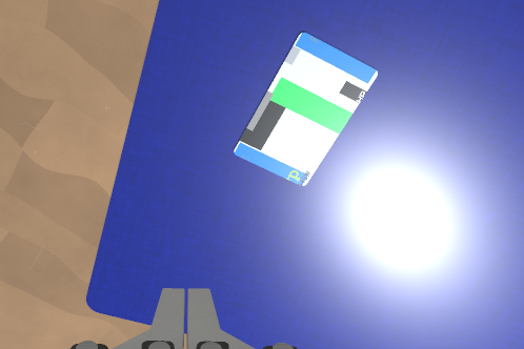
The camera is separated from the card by 34.0 centimeters.
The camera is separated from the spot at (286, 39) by 32.2 centimeters.
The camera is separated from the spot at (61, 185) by 36.8 centimeters.
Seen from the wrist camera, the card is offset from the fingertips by 7.1 centimeters right.
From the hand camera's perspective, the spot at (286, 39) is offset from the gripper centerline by 3.5 centimeters up.
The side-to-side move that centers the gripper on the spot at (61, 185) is 8.6 centimeters left.
